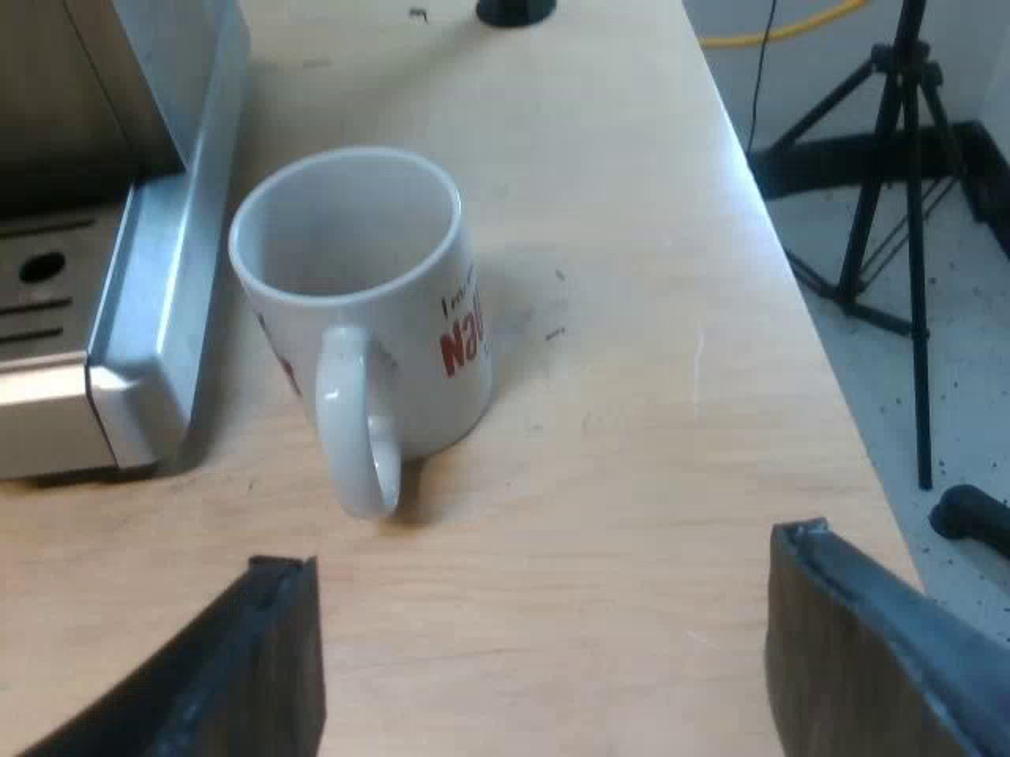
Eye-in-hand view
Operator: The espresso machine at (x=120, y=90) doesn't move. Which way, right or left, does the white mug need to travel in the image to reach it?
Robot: left
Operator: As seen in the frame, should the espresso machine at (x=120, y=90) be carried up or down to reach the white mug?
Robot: down
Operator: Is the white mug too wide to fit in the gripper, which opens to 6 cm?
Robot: yep
